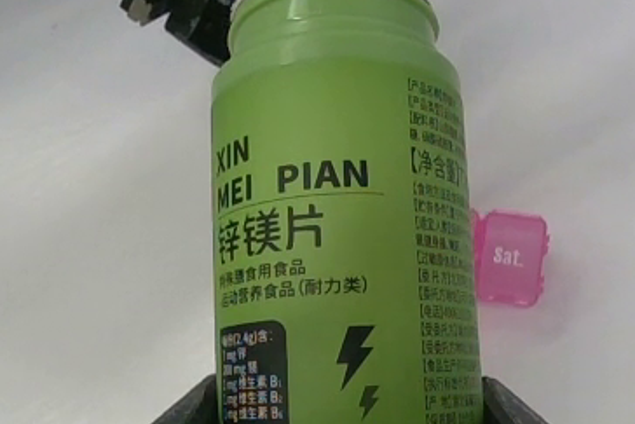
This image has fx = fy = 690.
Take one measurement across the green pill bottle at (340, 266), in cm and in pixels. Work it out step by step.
Physical size ≈ 4.6 cm
Opposite edges: (213, 272), (471, 260)
Size in the image = √((471 - 213)² + (272 - 260)²) = 258 px
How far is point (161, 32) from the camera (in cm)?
39.2
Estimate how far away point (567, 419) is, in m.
0.29
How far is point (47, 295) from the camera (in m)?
0.33
